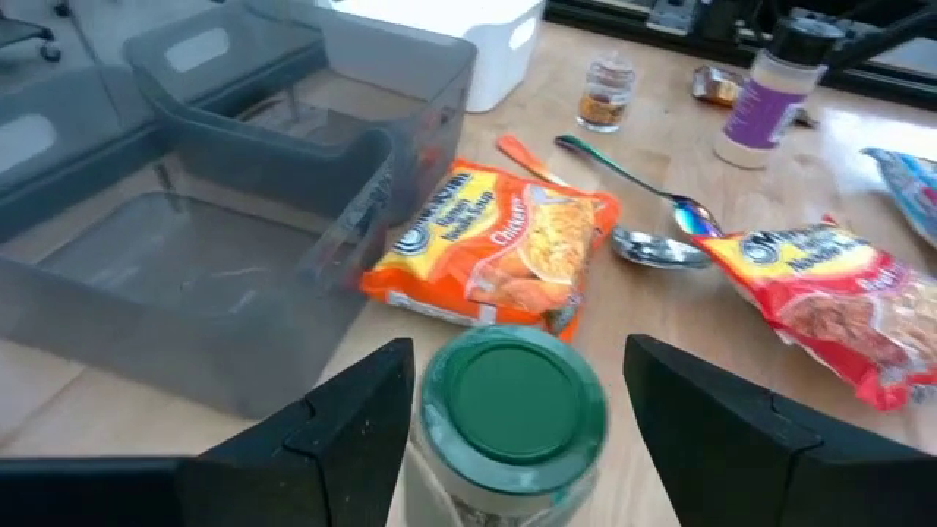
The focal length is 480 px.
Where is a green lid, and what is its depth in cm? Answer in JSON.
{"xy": [513, 412], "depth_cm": 10.4}
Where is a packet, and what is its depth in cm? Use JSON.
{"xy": [483, 265], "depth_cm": 23.4}
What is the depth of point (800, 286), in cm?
24.3
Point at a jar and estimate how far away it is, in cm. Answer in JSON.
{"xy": [609, 73], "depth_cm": 40.2}
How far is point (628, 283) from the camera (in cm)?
29.5
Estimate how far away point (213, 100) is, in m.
0.360
